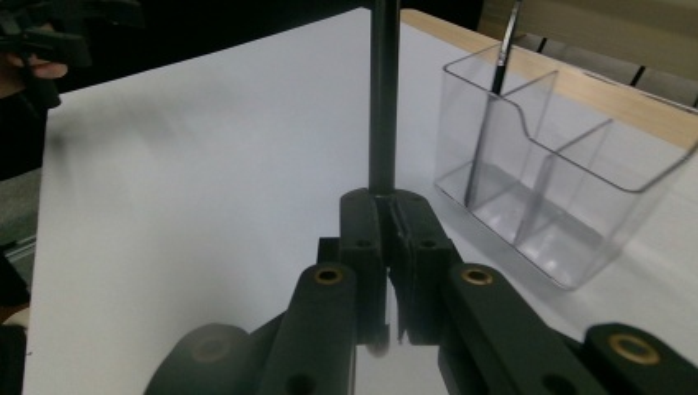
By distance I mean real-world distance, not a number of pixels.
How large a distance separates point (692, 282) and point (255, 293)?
0.882 ft

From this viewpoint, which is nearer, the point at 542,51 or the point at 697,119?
the point at 697,119

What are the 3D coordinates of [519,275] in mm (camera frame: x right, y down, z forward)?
(110, 51, 229)

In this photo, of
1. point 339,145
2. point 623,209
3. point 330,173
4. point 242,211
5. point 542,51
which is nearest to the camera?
point 623,209

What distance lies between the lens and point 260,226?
280 mm

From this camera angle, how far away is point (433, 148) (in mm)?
327

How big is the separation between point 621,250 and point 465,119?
130 mm

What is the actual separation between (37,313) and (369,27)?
0.52 metres

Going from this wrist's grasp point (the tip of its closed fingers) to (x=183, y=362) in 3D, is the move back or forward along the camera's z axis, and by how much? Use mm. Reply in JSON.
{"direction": "back", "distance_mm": 63}

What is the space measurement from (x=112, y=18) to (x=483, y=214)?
397 millimetres

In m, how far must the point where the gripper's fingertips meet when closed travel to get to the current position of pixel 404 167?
0.21

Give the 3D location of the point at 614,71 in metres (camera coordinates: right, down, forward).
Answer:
(1.221, -0.573, 1.626)

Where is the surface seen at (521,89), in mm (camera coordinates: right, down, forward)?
(102, -63, 210)

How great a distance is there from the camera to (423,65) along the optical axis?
1.468 ft

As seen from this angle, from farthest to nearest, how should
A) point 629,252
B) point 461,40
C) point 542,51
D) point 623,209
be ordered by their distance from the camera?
1. point 542,51
2. point 461,40
3. point 629,252
4. point 623,209

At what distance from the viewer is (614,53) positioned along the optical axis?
48.70 inches

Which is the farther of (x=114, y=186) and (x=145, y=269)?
(x=114, y=186)

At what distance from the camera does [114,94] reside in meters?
0.47

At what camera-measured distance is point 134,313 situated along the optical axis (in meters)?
0.23

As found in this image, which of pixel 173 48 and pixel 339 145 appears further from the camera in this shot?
pixel 173 48

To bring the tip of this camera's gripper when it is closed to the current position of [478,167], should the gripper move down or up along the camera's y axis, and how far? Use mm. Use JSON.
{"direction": "up", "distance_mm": 26}

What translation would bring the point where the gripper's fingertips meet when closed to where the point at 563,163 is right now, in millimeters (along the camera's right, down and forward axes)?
(100, -23, 67)

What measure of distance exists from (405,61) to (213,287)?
0.36m

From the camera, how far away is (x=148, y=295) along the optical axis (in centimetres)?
24.4

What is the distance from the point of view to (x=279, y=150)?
348 mm

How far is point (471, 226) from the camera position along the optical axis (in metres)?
0.26

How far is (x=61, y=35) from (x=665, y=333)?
0.45 meters
